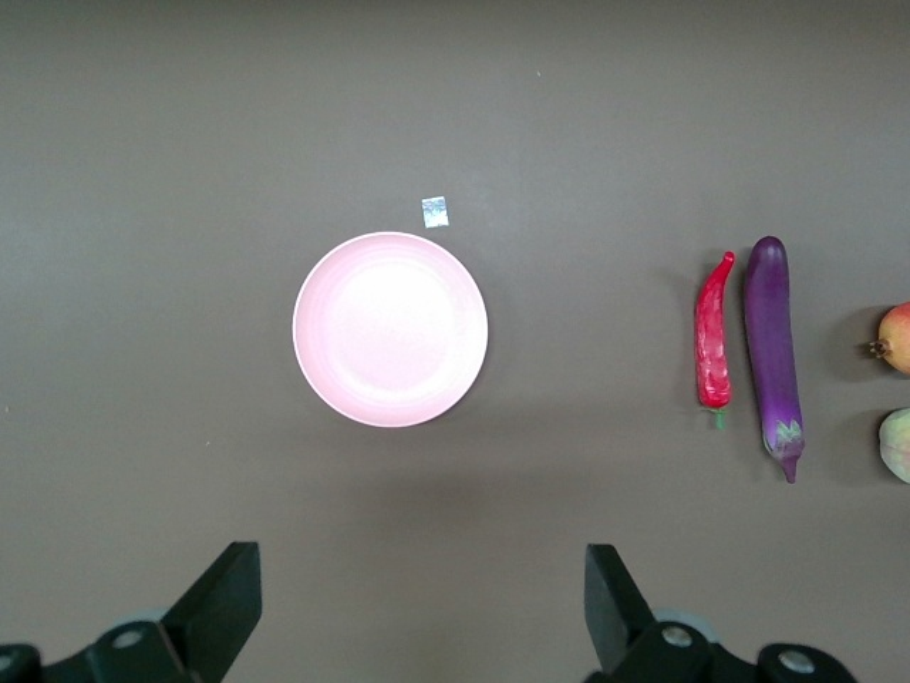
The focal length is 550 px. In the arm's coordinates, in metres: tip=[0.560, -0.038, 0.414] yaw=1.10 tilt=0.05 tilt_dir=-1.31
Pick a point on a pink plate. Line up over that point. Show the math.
Pink plate: pixel (390, 312)
Where the gripper would land: (463, 361)
Offset right in the picture ~ -0.076 m
Offset up in the picture ~ 0.051 m
Picture right, in the arm's axes = (cos(yaw), sin(yaw)) = (cos(1.10), sin(1.10)) = (0.454, 0.891)
Picture up, in the arm's axes = (-sin(yaw), cos(yaw)) = (-0.891, 0.454)
Move = offset right * picture right + offset up * picture up = -0.076 * (0.454, 0.891) + 0.051 * (-0.891, 0.454) = (-0.080, -0.045) m
Goal = tip + move = (0.560, -0.038) + (-0.080, -0.045) = (0.480, -0.083) m
Distance to move = sqrt((-0.080)**2 + (-0.045)**2) = 0.092 m
Lined up already (within 0.02 m)? 0.092 >= 0.02, so no
